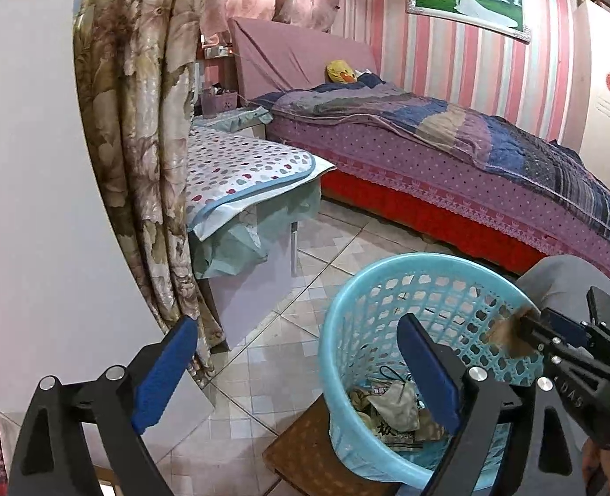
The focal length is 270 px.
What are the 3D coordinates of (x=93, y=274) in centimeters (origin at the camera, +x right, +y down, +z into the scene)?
(-22.9, 2.9, 22.7)

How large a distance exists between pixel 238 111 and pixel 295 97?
0.293 m

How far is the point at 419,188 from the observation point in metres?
1.020

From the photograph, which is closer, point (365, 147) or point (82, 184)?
point (82, 184)

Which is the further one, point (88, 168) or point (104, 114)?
point (104, 114)

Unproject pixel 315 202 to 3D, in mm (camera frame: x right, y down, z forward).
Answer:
(29, -118, 697)

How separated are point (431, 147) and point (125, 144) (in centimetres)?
98.4

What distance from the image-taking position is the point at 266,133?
51.10 inches

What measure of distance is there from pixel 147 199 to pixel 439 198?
102.4 centimetres

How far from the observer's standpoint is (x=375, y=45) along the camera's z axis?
230.2cm

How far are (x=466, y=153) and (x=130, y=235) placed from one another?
103.9cm

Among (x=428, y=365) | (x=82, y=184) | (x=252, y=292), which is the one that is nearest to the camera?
(x=428, y=365)

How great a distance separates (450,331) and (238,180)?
1.388 feet

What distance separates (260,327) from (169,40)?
2.447 feet

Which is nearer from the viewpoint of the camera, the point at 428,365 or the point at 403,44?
the point at 428,365

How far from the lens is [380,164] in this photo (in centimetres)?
106.6

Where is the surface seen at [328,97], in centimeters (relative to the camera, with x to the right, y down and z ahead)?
(12.6, -76.2, 122.7)

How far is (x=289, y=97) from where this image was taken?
1215mm

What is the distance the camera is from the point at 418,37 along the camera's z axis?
1.991m

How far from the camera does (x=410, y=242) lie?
114.5 cm

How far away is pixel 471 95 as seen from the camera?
2.039 meters

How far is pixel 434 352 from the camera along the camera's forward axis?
80 mm

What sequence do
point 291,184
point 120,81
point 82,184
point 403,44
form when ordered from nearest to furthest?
point 82,184, point 120,81, point 291,184, point 403,44
